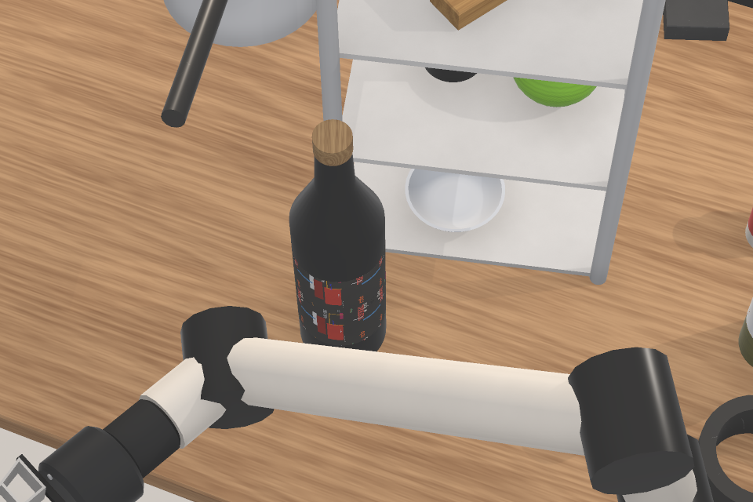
What's the camera's distance to the bowl at (453, 199)? Answer in feet. Just the number. 5.2
Report the depth difference of the box at (696, 20) with respect to the bottle at (339, 249). Answer in feet. Just the number. 1.1
Quick one: how much further out is the point at (509, 240) than the point at (625, 1)? Answer in feet. Just the number. 0.7
Looking at this photo, is the point at (631, 421) or the point at (352, 183) farther from where the picture was taken? point at (352, 183)
The point at (667, 2): less than 11ft from camera? Answer yes or no. Yes.
Between the point at (265, 18) and the point at (618, 409), what's closest to the camera? point at (618, 409)
